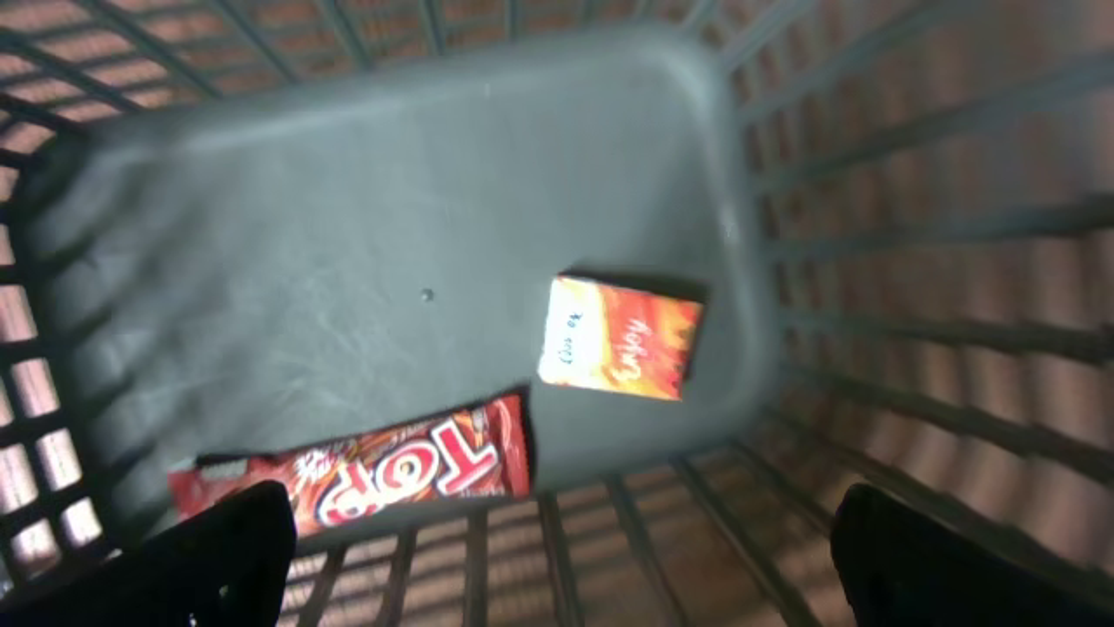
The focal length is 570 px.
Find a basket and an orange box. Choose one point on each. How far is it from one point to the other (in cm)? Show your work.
Basket: pixel (923, 131), depth ≈ 19.3 cm
Orange box: pixel (620, 330), depth ≈ 28.8 cm
Difference in the image plane ≈ 11.8 cm
Depth difference = 28.8 - 19.3 = 9.5 cm
Total distance = √(difference in the image plane² + depth difference²) = √(11.8² + 9.5²) = 15.1 cm
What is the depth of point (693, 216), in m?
0.309
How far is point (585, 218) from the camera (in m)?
0.303
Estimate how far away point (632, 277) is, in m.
0.305
